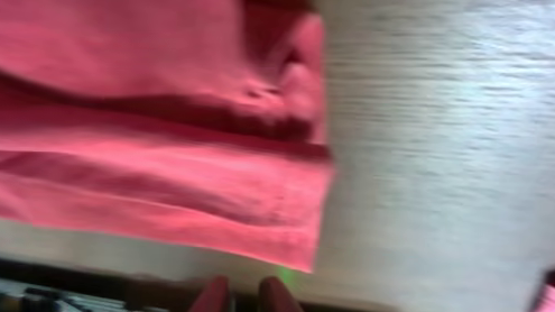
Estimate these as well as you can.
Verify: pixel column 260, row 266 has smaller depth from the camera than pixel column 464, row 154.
nope
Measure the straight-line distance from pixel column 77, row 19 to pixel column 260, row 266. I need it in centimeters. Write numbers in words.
nineteen centimetres
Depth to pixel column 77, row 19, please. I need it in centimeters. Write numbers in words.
ten centimetres
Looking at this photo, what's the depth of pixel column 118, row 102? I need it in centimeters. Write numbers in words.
twelve centimetres
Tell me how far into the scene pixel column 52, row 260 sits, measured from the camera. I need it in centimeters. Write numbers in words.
thirty-two centimetres
